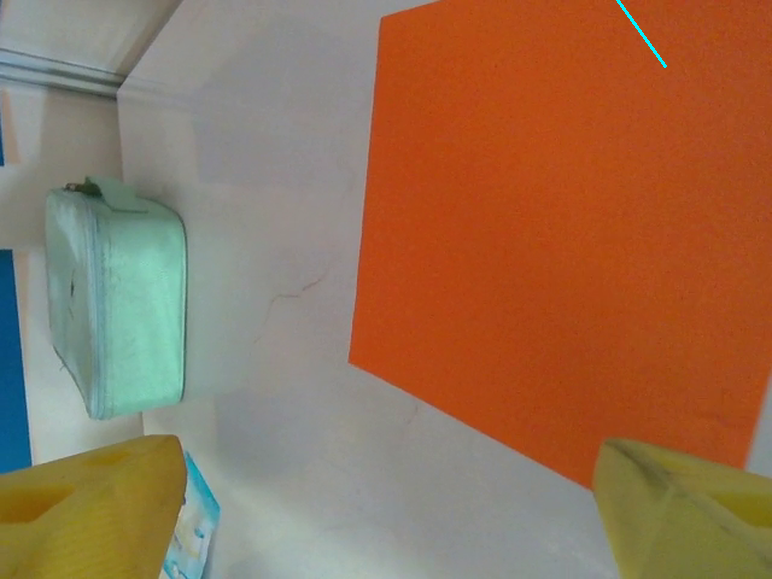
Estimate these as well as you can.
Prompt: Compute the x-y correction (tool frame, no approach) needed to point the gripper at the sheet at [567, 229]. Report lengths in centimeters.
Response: right by 6.9; up by 1.0

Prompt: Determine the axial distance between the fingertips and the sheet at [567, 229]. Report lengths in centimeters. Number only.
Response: 10.7

